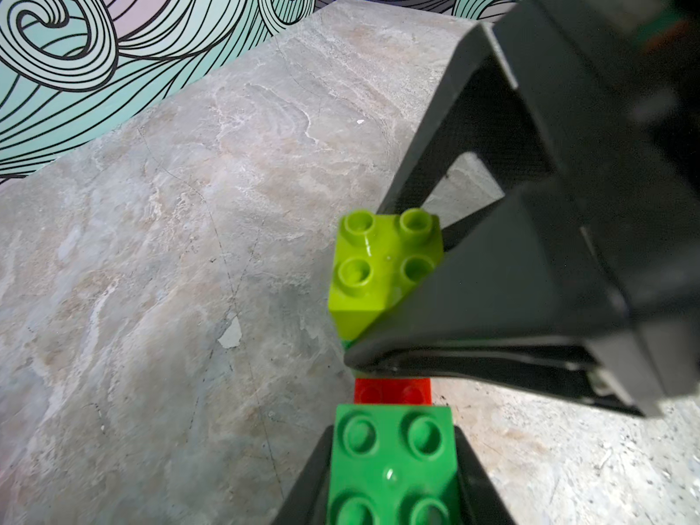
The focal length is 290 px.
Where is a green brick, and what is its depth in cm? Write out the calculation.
Location: (393, 458)
Edge pixels: (331, 464), (456, 464)
Span in the image = 456 − 331 = 125 px
Physical span ≈ 3.0 cm
Depth = focal length × physical span / span in the image = 290 × 3.0 / 125 = 7.0 cm
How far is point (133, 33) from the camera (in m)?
0.37
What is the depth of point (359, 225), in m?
0.08
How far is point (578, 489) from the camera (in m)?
0.15
